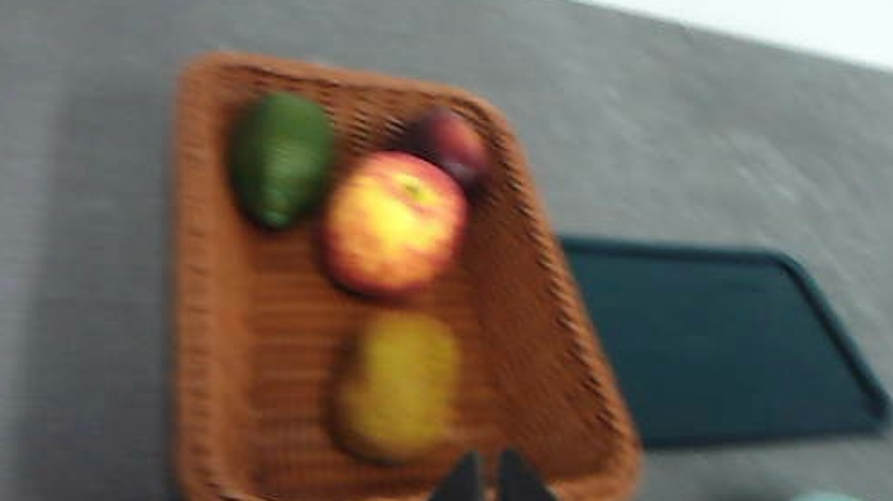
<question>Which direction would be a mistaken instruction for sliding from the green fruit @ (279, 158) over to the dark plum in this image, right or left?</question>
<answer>Left</answer>
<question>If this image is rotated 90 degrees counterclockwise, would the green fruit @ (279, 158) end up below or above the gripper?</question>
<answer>Below</answer>
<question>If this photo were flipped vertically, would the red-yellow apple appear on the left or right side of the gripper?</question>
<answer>Left</answer>
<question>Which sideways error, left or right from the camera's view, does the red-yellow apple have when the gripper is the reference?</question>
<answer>Left</answer>
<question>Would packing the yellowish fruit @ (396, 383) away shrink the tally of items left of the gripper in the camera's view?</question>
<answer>Yes</answer>
